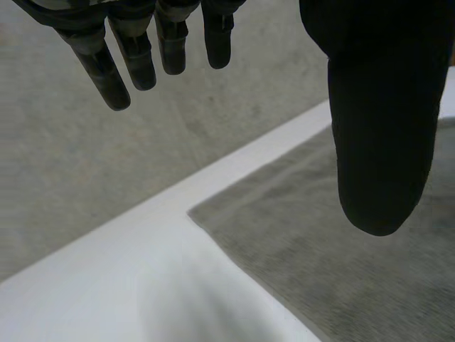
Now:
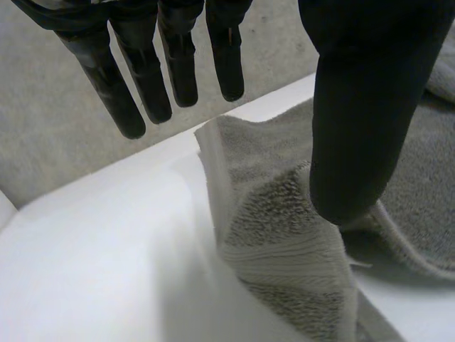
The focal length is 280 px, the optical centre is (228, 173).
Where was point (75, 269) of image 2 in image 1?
out of view
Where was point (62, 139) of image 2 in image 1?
[18, 221]
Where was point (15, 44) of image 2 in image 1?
out of view
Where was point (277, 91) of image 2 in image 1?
[238, 151]
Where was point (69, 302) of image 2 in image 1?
out of view
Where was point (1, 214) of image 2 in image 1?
out of view
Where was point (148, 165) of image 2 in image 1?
[116, 243]
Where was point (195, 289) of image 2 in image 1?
out of view
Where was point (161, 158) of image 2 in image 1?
[129, 233]
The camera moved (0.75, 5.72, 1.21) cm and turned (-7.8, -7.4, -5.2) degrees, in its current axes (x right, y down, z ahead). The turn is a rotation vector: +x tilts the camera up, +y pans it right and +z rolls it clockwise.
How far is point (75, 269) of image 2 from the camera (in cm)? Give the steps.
Same point in image 1: out of view, so can't triangulate
Depth ~ 31.7 cm
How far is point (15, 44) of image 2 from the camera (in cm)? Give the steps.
Same point in image 1: out of view, so can't triangulate
Depth ~ 53.8 cm
